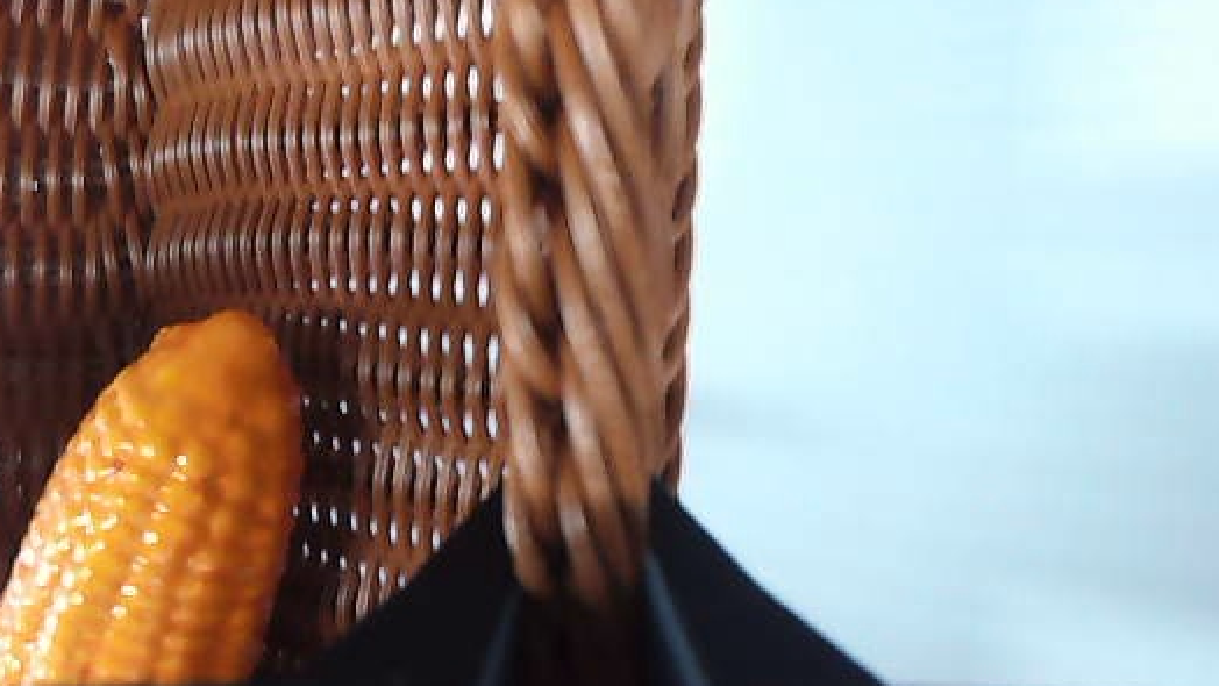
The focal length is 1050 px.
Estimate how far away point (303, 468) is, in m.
0.214
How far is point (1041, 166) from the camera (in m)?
0.297
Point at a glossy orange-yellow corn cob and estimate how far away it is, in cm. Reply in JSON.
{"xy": [154, 524], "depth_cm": 18.3}
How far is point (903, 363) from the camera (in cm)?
30.3
